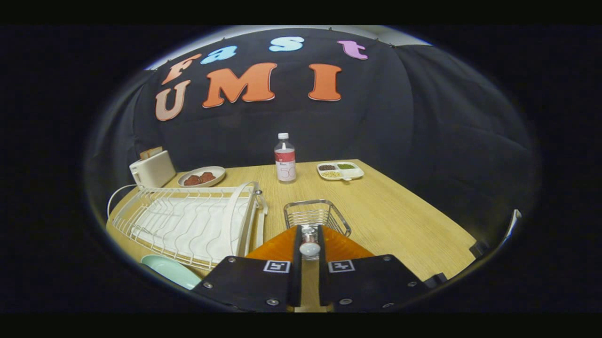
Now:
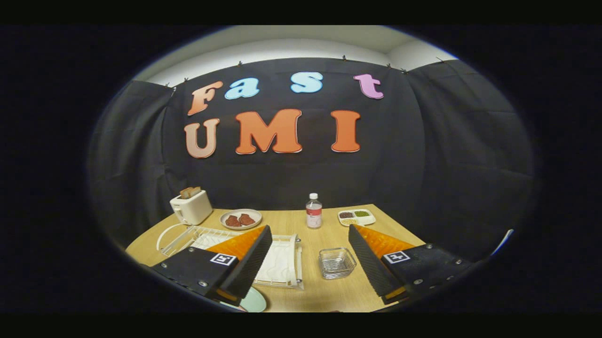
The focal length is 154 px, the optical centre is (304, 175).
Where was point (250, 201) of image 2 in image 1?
[217, 159]
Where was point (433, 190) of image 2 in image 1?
[426, 148]
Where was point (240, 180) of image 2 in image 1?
[203, 134]
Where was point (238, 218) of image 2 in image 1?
[199, 177]
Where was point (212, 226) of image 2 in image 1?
[171, 189]
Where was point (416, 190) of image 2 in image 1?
[407, 148]
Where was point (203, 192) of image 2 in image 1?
[164, 152]
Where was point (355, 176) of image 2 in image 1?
[336, 124]
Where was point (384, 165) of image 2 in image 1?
[371, 115]
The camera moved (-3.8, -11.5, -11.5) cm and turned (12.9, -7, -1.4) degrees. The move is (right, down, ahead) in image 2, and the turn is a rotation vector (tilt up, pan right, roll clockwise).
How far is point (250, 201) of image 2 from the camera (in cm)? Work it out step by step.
Same point in image 1: (217, 159)
Lens distortion: too large to triangulate
Depth: about 79.0 cm
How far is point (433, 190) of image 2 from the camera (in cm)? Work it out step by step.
Same point in image 1: (426, 148)
Lens distortion: too large to triangulate
Depth: about 65.7 cm
